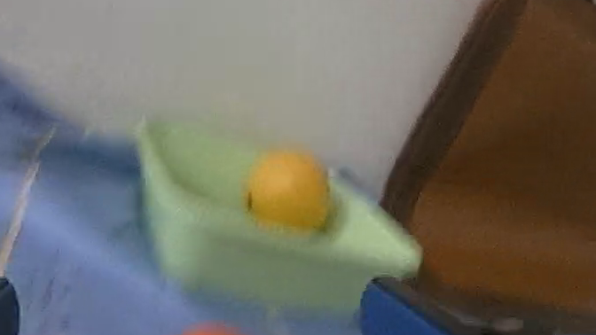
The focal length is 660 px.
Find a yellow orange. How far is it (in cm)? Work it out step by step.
Pixel: (286, 190)
Endpoints: (245, 182), (332, 198)
Apparent size = √((332 − 245)² + (198 − 182)²) = 88 px
True size ≈ 5.9 cm
Distance = focal length × true size / apparent size = 660 × 5.9 / 88 = 44.3 cm
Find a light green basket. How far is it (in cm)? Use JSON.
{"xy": [271, 261], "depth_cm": 35.2}
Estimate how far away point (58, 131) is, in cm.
47.4
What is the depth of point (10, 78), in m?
0.47
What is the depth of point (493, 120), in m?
0.54
